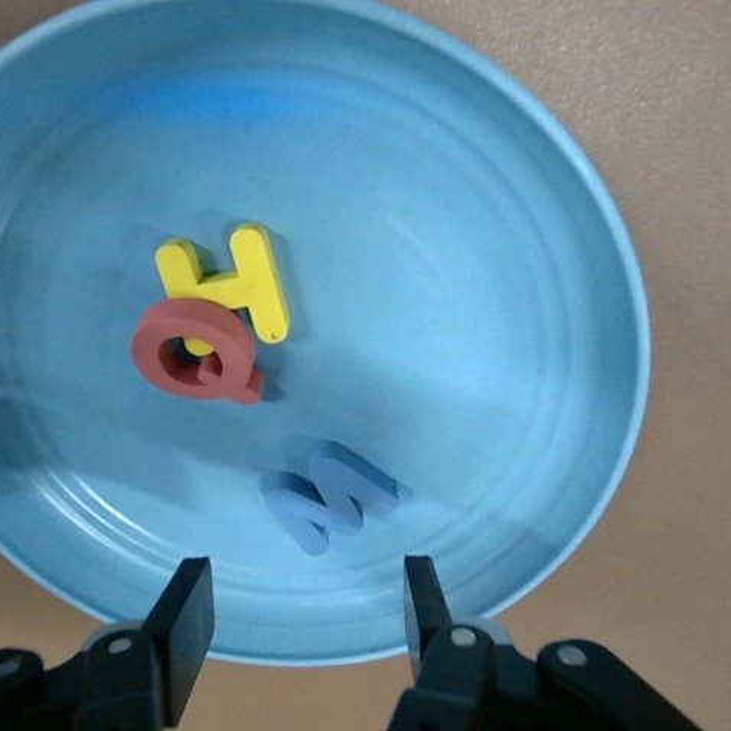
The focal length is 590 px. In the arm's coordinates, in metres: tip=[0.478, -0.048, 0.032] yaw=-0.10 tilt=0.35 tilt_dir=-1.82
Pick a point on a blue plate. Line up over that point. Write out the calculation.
Blue plate: pixel (466, 346)
Going straight down, the gripper lands at: (316, 514)
Offset right in the picture ≈ 0.044 m
Offset up in the picture ≈ 0.057 m
Picture right, in the arm's axes = (cos(yaw), sin(yaw)) = (cos(-0.10), sin(-0.10)) = (0.995, -0.100)
Picture up, in the arm's axes = (-sin(yaw), cos(yaw)) = (0.100, 0.995)
Move = offset right × picture right + offset up × picture up = 0.044 × (0.995, -0.100) + 0.057 × (0.100, 0.995) = (0.049, 0.052) m
Goal = tip + move = (0.478, -0.048) + (0.049, 0.052) = (0.527, 0.004) m
Length of the move = √(0.049² + 0.052²) = 0.071 m
Lined up already (within 0.02 m)? 0.071 ≥ 0.02, so no
